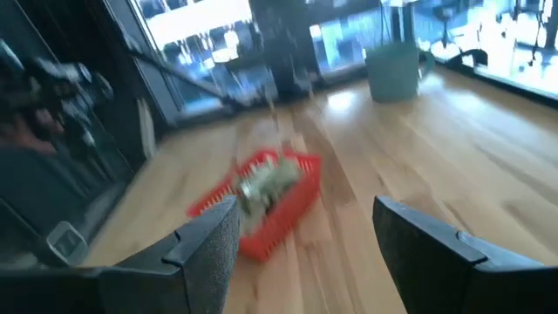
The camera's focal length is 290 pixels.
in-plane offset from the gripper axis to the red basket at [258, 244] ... left 4 centimeters; down 13 centimeters
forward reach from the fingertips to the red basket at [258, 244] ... 15 centimeters
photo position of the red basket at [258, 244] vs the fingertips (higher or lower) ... lower
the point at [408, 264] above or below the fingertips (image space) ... below
